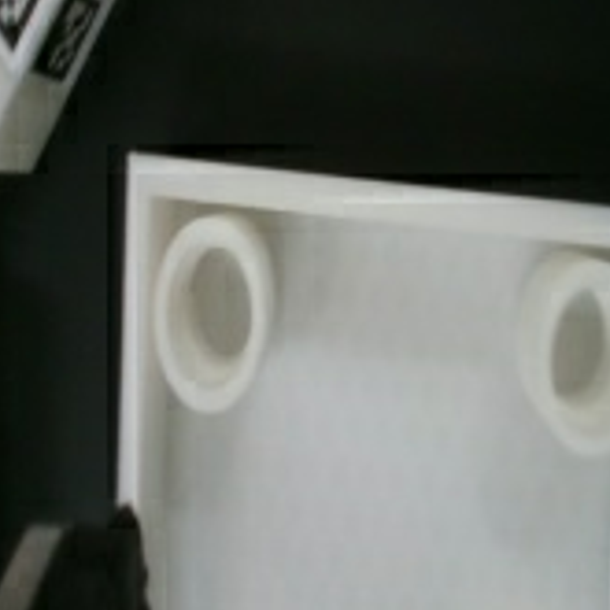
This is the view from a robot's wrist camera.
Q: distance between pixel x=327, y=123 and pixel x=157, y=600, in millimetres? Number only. 108
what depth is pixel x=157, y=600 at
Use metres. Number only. 0.207
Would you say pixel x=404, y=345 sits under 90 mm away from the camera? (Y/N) N
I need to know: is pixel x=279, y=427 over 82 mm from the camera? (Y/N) Y
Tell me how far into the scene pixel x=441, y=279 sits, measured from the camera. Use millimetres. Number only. 194
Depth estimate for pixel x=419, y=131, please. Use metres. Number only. 0.194
